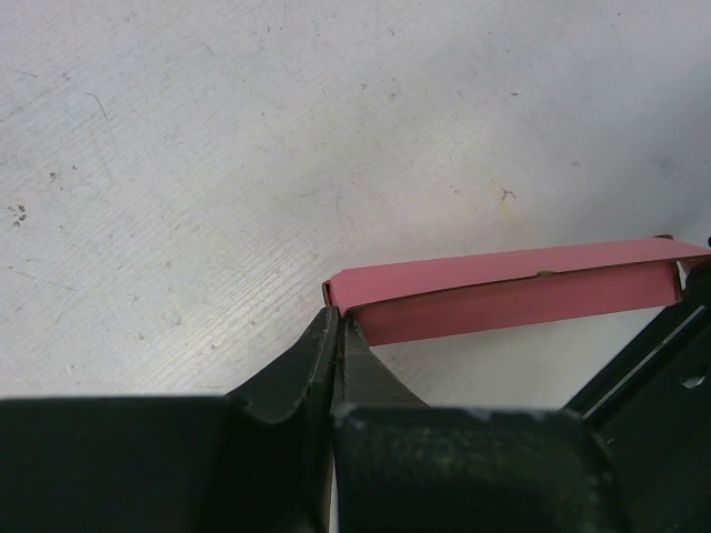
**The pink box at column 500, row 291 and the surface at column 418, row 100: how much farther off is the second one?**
Approx. 95 mm.

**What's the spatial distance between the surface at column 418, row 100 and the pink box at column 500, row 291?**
Approx. 141 mm.

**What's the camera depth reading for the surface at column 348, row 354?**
Approx. 101 mm.

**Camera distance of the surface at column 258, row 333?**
Approx. 226 mm.

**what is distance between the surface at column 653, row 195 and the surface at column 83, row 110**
Approx. 322 mm.

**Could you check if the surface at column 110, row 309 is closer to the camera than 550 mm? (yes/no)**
Yes.

